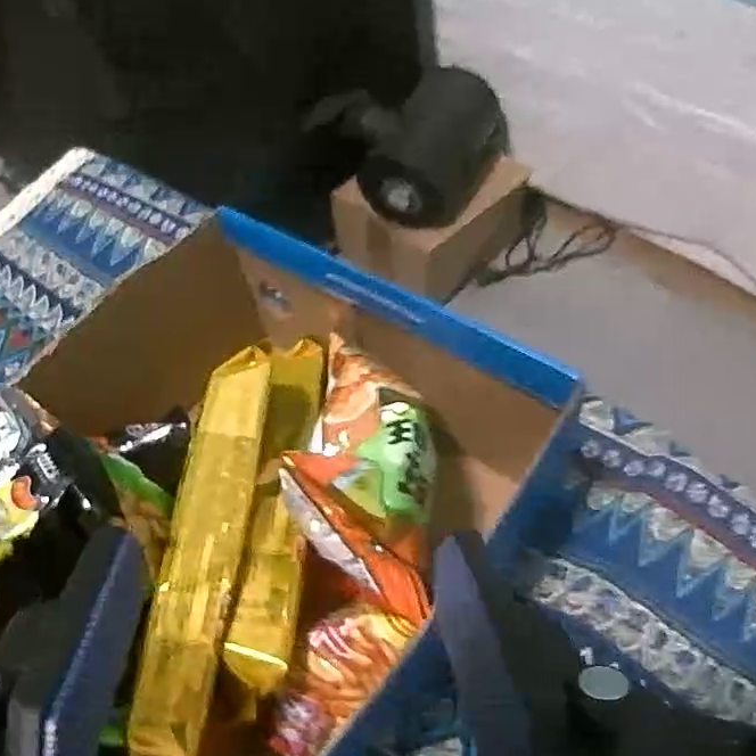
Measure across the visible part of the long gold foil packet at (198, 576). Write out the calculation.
Physical span ≈ 3.2 cm
Edges: (162, 568), (236, 585)
Span in pixels = √((236 − 162)² + (585 − 568)²) = 76 px
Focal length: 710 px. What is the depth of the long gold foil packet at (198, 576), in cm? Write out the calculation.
Depth = focal length × physical span / span in pixels = 710 × 3.2 / 76 = 29.9 cm
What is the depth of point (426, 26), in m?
0.857
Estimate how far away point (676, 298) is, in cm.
84.6
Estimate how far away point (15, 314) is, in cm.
53.6
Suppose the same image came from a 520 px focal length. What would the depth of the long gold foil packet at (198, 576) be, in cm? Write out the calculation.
Depth = focal length × physical span / span in pixels = 520 × 3.2 / 76 = 21.9 cm
